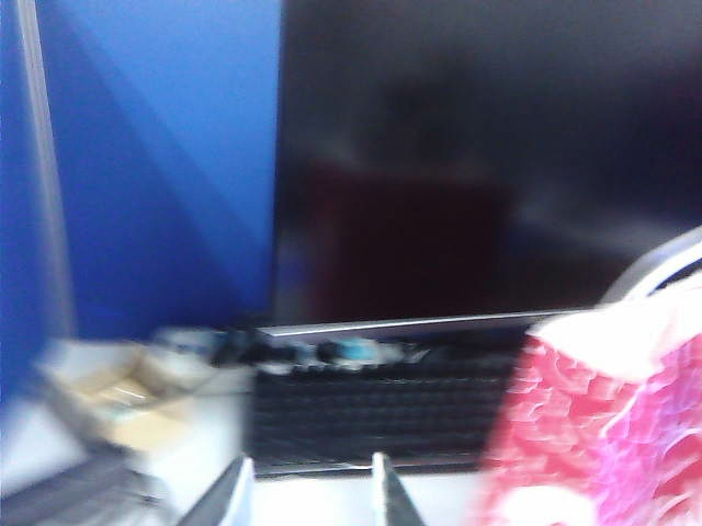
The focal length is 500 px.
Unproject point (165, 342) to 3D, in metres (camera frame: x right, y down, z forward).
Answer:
(-0.248, 0.099, 0.635)

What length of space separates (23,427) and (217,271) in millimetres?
268

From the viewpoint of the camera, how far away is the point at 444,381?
1.955 feet

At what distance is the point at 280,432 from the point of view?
0.503 meters

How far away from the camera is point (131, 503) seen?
17.28 inches

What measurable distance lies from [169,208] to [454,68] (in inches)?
14.90

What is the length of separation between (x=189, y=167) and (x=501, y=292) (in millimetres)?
391

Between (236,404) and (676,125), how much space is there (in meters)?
0.568

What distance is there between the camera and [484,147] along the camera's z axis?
18.22 inches

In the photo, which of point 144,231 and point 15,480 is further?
point 144,231

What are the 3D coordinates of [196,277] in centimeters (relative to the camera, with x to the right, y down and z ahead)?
(-21.6, 1.8, 65.8)

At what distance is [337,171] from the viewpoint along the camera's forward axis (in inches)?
16.84

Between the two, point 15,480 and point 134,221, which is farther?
point 134,221

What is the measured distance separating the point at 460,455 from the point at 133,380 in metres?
0.373

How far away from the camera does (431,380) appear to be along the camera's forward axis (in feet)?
1.944

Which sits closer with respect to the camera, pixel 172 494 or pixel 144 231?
pixel 172 494

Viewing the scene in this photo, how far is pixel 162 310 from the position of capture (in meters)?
0.666

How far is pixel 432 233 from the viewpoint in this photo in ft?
1.594

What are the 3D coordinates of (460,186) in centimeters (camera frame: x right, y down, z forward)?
(9.5, -7.4, 47.3)

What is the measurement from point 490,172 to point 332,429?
303 millimetres

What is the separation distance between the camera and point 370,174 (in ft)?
1.438
